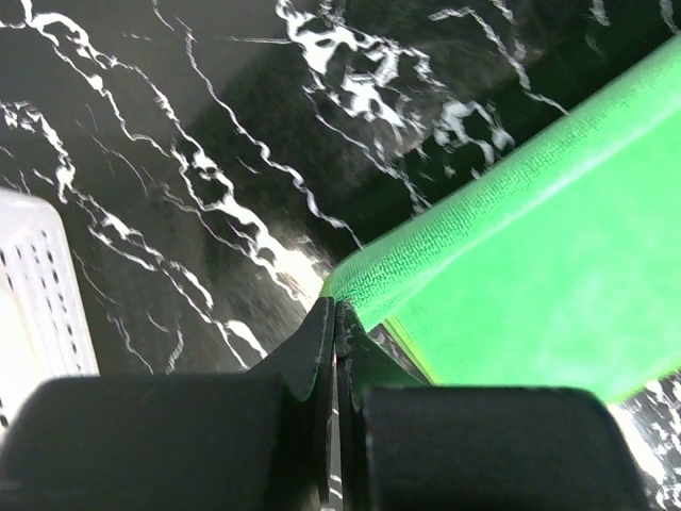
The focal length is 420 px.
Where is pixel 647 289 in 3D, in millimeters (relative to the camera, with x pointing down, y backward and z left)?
(18, -254, -189)

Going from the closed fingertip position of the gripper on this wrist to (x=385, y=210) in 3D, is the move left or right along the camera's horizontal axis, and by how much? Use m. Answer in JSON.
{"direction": "right", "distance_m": 0.028}

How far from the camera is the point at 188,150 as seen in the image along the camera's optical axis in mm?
235

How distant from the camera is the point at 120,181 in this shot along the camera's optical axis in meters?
0.24

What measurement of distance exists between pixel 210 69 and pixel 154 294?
0.14 meters

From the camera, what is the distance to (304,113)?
0.23m

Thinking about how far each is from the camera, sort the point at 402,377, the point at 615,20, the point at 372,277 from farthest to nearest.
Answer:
the point at 615,20 > the point at 372,277 > the point at 402,377

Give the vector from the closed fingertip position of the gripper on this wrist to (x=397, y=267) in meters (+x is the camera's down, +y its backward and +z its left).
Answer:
(-0.016, 0.000, -0.022)

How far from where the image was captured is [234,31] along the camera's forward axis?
0.719 ft

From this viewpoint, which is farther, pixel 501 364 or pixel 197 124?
pixel 501 364

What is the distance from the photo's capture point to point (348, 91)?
22.8 centimetres

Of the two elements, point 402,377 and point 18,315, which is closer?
point 402,377

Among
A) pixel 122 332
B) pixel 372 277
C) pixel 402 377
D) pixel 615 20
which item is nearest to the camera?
pixel 402 377

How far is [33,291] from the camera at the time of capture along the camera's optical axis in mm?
238

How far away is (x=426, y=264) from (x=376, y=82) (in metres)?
0.12

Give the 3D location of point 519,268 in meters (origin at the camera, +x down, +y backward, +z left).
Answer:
(0.006, -0.250, -0.107)

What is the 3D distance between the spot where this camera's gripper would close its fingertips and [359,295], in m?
0.01

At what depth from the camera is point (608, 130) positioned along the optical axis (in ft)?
0.52

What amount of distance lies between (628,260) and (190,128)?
0.883 ft

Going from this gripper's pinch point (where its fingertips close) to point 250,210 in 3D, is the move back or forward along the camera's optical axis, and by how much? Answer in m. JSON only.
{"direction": "forward", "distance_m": 0.095}

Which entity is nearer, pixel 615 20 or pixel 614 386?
pixel 615 20

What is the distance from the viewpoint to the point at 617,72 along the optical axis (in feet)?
0.75

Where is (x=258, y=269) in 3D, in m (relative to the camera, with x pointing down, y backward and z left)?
(0.006, -0.254, 0.051)

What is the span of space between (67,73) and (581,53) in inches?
11.05

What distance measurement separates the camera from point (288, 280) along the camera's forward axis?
25.6 cm

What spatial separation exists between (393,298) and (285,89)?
13.9 centimetres
